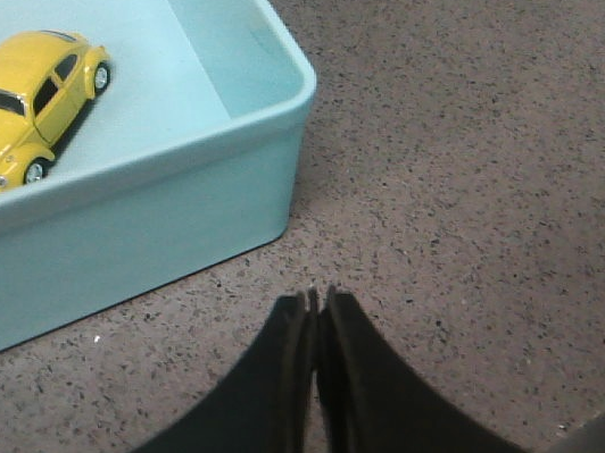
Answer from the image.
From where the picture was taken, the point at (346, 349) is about 0.09 m away.
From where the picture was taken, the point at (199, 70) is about 0.32 m away.
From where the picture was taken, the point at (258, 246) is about 0.27 m away.
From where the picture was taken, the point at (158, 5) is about 0.35 m away.
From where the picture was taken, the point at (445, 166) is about 0.29 m away.
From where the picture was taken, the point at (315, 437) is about 0.21 m away.
